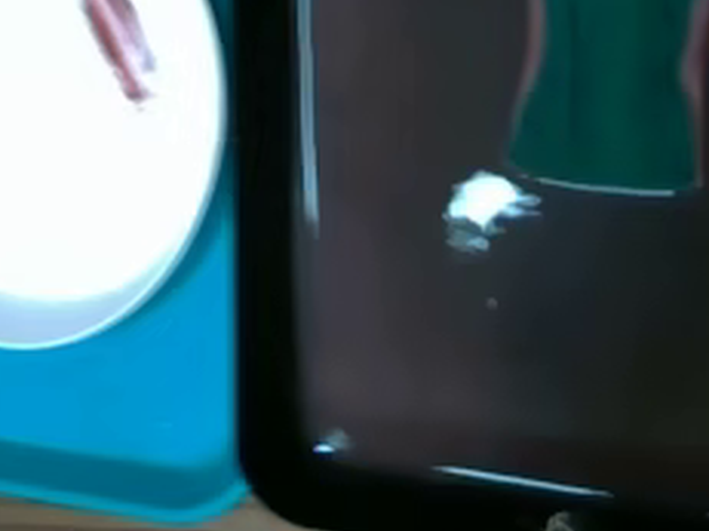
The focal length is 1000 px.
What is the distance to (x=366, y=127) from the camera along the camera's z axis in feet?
1.088

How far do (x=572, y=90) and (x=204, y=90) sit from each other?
127 millimetres

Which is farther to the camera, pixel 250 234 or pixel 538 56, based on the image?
pixel 250 234

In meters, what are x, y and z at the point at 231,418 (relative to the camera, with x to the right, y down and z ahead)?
(-0.045, 0.055, 0.364)

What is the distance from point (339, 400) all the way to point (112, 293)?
91mm

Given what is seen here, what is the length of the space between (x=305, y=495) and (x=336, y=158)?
0.117 meters

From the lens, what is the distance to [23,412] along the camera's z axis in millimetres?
395

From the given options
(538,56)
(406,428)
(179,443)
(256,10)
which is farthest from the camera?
(179,443)

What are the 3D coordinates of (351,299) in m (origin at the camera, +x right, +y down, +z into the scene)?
(-0.002, 0.011, 0.342)

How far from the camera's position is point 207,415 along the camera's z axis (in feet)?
1.205

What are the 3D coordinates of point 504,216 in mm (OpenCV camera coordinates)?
(47, -16, 321)

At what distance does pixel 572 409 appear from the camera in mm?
323

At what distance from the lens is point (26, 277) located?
379 millimetres

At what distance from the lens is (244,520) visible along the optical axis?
0.372 m

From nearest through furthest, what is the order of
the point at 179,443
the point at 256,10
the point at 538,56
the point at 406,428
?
the point at 538,56 → the point at 256,10 → the point at 406,428 → the point at 179,443

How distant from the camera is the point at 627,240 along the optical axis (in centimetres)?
31.1

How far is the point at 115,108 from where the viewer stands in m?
0.356

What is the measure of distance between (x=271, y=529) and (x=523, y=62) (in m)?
0.188

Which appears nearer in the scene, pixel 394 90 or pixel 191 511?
pixel 394 90

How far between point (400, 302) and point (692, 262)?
9.1cm

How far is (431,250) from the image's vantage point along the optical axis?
33.1 cm

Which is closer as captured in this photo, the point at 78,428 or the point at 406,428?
the point at 406,428

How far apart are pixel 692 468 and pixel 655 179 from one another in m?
0.091
